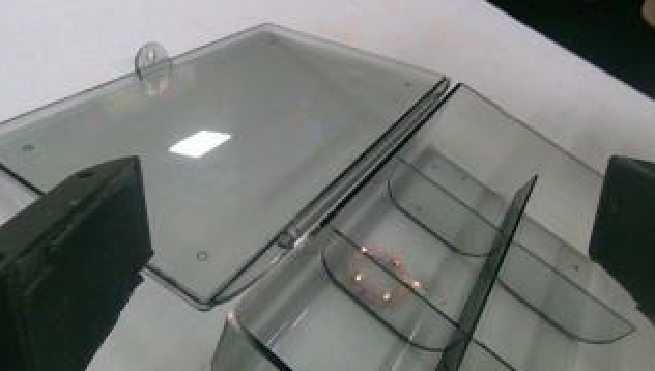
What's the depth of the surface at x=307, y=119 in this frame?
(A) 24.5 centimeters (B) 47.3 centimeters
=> (A) 24.5 centimeters
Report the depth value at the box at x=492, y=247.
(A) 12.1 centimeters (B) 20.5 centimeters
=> (B) 20.5 centimeters
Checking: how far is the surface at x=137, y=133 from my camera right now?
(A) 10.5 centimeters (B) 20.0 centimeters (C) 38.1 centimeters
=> (B) 20.0 centimeters
